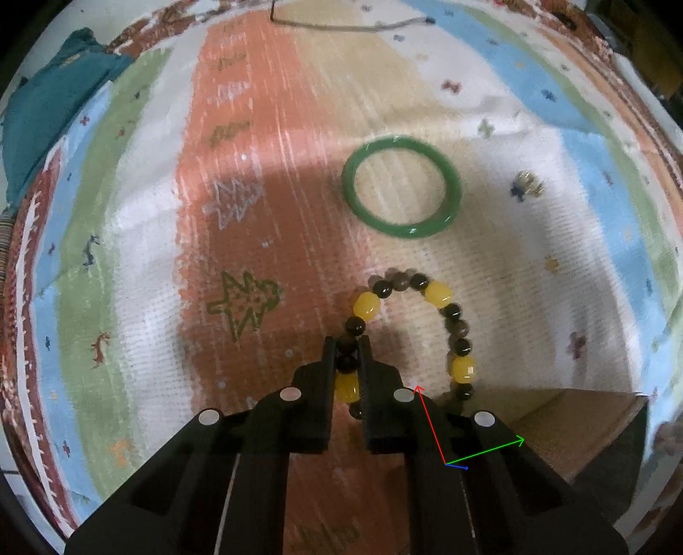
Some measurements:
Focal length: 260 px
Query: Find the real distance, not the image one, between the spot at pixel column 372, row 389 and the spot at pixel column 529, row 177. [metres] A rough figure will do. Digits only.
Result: 0.18
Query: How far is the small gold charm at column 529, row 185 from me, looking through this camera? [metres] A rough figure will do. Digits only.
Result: 0.15
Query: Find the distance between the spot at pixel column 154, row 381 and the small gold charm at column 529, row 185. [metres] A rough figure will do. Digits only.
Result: 0.28
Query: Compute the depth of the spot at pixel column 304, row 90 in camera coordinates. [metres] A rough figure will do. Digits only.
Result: 0.17
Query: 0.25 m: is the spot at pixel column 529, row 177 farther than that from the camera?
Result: nope
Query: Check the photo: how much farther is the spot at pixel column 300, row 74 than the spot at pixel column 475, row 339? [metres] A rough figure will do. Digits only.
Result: 0.05
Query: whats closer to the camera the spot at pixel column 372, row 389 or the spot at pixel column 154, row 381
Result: spot at pixel column 372, row 389
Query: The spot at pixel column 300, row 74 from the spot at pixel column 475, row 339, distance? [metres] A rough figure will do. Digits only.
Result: 0.24
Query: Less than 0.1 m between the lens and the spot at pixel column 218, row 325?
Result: nope
